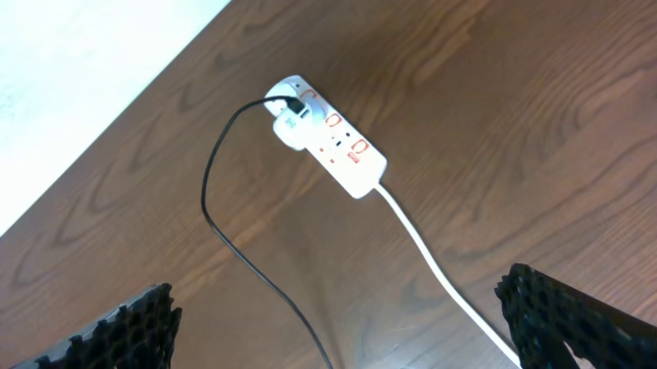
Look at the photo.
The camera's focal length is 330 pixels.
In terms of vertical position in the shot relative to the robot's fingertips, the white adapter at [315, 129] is further up.
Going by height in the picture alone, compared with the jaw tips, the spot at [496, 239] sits higher.
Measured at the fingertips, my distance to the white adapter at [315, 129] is 14.5 inches.
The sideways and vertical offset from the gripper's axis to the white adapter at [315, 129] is 0.6 inches to the left and 2.0 inches down.
